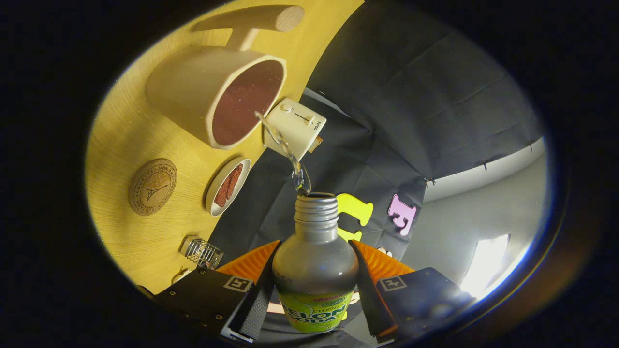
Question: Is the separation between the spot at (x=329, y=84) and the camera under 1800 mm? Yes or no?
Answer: yes

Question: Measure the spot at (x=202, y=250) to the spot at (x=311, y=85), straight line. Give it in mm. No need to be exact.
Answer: 1198 mm

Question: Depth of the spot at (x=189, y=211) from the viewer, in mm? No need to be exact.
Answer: 258 mm

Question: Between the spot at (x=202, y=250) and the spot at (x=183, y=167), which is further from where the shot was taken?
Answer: the spot at (x=202, y=250)

